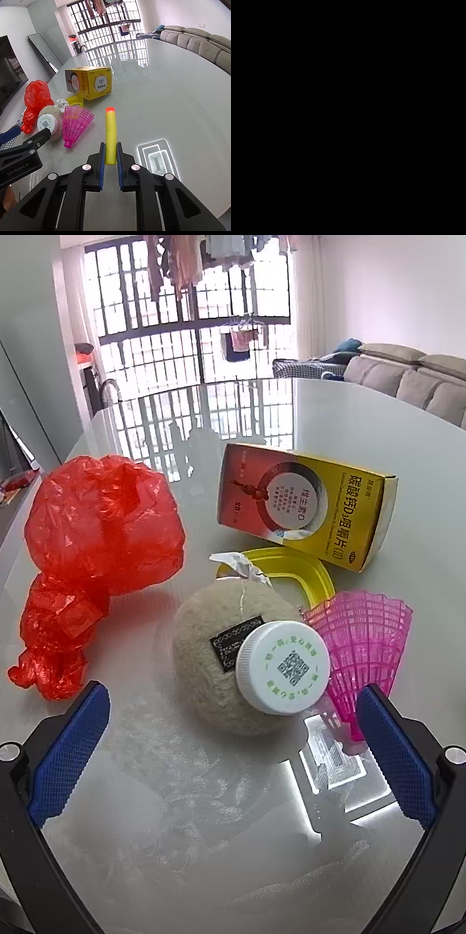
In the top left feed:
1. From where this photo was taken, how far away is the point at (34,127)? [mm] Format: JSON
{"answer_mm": 251}
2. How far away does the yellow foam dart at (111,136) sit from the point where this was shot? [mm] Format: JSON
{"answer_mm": 121}
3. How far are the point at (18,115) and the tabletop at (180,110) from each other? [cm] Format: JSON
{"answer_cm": 143.4}
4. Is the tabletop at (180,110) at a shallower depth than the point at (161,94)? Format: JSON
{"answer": true}
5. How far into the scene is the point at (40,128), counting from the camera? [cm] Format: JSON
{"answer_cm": 16.3}
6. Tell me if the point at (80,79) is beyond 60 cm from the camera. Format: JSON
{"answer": false}
